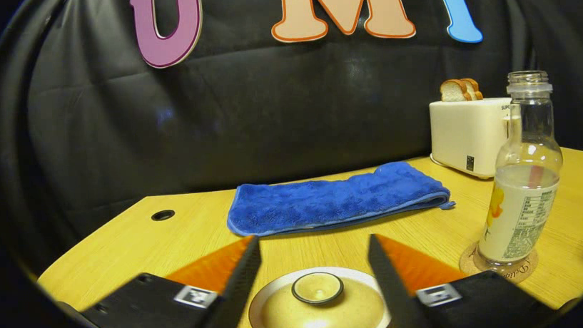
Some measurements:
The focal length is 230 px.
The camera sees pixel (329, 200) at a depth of 12.4 in.
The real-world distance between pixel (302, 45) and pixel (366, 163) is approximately 13.0 in.
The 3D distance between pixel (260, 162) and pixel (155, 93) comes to 12.2 in.
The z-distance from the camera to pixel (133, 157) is 19.0 in.
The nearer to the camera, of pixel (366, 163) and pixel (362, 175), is pixel (362, 175).
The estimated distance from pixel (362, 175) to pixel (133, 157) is 21.2 in.
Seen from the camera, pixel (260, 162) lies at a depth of 20.0 in.
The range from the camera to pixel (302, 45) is 15.6 in.
